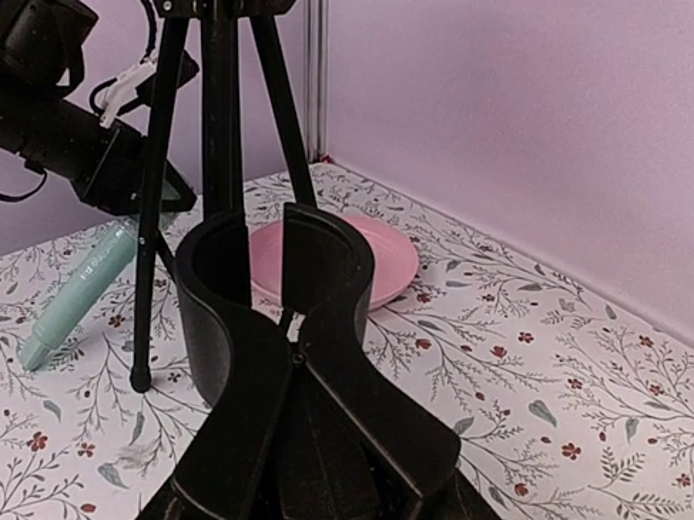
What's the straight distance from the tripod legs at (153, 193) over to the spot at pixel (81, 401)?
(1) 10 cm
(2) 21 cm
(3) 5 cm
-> (2)
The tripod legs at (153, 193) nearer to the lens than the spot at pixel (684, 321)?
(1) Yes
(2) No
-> (1)
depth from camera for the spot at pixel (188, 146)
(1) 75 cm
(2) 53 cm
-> (1)
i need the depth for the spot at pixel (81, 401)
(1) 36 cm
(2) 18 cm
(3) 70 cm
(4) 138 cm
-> (1)
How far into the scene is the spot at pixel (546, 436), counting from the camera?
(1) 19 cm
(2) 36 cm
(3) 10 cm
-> (2)
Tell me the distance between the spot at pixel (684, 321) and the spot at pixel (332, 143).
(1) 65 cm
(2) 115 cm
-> (1)
